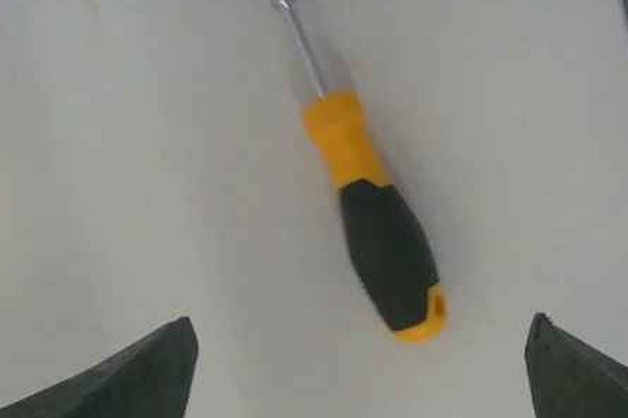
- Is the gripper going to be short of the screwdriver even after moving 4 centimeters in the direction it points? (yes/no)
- Yes.
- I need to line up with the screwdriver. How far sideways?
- Right by 0.9 centimeters.
